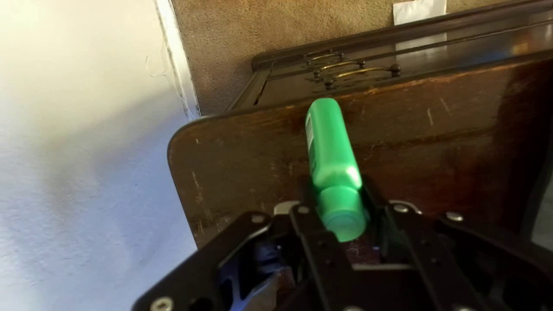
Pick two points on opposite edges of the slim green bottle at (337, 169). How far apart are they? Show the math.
Real size ≈ 2.4 cm
Edges: (310, 175), (357, 165)
Size in the image = √((357 − 310)² + (175 − 165)²) = 48 px
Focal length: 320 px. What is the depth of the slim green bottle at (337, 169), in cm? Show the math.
Depth = focal length × real size ÷ size in the image = 320 × 2.4 ÷ 48 = 16.0 cm
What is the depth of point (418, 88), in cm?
21.2
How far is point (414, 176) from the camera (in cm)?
23.7
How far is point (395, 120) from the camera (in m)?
0.220
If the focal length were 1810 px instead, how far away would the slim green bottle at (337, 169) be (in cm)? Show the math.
Depth = focal length × real size ÷ size in the image = 1810 × 2.4 ÷ 48 = 90.5 cm
